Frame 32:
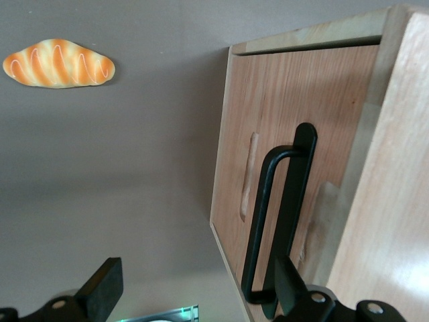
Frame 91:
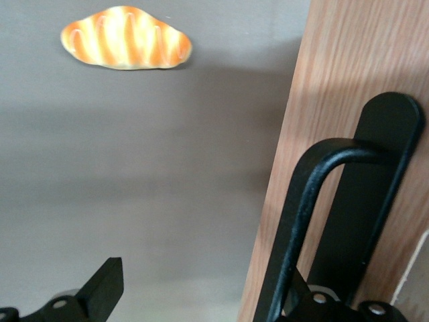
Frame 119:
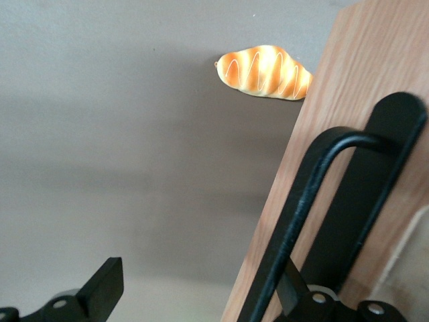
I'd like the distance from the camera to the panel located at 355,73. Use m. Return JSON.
{"answer_m": 0.147}

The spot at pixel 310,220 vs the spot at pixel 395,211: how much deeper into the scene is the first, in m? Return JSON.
{"answer_m": 0.045}

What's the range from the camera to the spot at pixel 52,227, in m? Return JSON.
{"answer_m": 0.380}

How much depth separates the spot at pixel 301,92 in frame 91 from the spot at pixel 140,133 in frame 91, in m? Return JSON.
{"answer_m": 0.171}

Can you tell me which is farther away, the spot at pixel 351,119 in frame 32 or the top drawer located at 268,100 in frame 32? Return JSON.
{"answer": "top drawer located at 268,100 in frame 32"}

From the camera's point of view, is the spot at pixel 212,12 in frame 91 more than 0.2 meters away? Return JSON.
{"answer": true}

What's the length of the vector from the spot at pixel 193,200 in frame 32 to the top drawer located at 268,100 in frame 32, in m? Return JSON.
{"answer_m": 0.277}

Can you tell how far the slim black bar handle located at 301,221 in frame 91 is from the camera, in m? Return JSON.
{"answer_m": 0.101}

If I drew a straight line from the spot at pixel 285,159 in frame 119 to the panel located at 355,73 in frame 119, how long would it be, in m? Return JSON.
{"answer_m": 0.073}

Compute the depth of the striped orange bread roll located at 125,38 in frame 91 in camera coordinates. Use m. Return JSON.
{"answer_m": 0.270}

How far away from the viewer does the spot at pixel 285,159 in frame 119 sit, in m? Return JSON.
{"answer_m": 0.196}

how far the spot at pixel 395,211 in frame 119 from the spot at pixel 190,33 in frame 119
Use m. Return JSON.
{"answer_m": 0.303}

